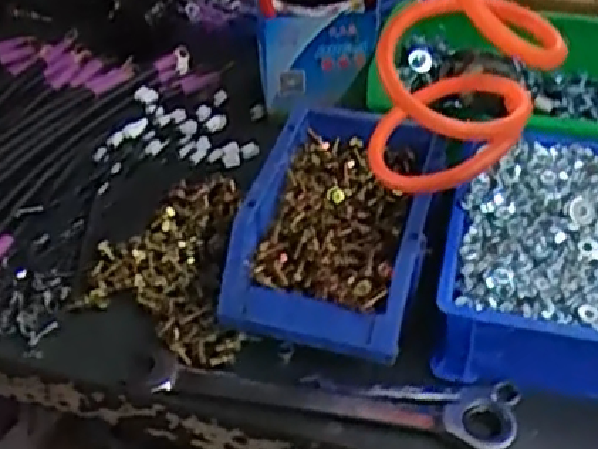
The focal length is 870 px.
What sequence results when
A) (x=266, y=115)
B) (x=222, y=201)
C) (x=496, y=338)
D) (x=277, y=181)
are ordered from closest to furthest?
(x=496, y=338)
(x=277, y=181)
(x=222, y=201)
(x=266, y=115)

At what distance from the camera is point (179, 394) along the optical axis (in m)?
0.515

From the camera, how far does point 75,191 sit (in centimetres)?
66.6

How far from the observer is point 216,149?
70.0cm

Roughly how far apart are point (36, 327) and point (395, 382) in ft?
0.770

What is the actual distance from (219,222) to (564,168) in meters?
0.243

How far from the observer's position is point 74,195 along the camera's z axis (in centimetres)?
66.2

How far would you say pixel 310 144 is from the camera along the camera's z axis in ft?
2.007

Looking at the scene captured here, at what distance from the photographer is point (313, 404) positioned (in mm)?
520

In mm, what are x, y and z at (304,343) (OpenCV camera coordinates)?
(3, 73, 533)

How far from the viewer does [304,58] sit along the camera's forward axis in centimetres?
70.0

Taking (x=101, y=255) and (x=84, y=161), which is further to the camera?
(x=84, y=161)

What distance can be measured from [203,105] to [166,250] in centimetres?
18.2

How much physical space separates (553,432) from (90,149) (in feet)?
1.336

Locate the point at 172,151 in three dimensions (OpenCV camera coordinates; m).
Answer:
(-0.104, -0.060, 0.708)

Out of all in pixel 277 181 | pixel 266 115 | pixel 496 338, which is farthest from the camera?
pixel 266 115

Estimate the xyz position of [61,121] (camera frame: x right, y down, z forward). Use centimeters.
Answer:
(-20.0, -8.7, 72.3)

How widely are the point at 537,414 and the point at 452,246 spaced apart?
0.110 metres

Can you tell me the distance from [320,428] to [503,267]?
14.4cm

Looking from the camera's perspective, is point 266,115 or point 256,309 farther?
point 266,115

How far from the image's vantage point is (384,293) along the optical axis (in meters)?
0.521

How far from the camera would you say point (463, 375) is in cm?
53.5

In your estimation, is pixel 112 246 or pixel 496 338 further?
pixel 112 246
